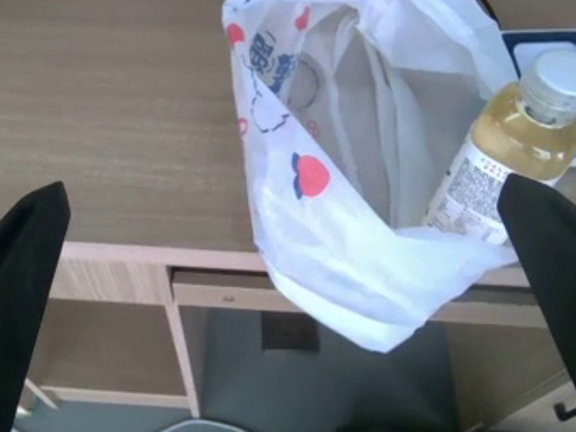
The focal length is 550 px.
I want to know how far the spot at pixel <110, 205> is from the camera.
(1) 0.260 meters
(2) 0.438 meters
(2)
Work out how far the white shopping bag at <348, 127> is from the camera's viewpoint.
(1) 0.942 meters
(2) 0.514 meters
(2)
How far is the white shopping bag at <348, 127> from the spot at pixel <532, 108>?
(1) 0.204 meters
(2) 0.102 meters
(1)
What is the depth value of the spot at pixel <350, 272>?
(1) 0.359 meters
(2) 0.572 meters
(1)
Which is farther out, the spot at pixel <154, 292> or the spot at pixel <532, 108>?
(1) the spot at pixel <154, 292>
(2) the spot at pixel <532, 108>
(1)
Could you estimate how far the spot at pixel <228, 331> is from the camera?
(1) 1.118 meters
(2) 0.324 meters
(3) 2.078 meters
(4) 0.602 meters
(1)
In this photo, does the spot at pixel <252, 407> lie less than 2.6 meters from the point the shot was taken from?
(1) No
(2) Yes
(2)
